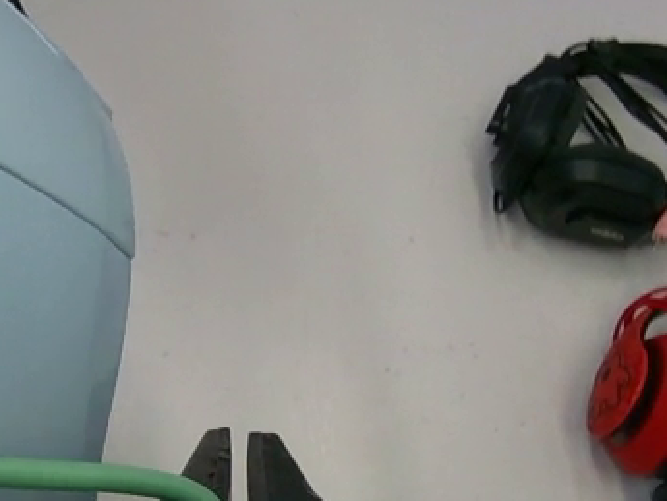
distance from camera to the spot at pixel (613, 447): 439 mm
straight-line distance the spot at pixel (169, 147) to the spot at pixel (640, 349): 346 mm
the spot at pixel (254, 82) depth beyond the spot at pixel (522, 360): 106 mm
straight-line distance the spot at pixel (348, 370) to the spot at pixel (254, 82): 252 mm
viewer distance to the spot at pixel (169, 147): 568 mm
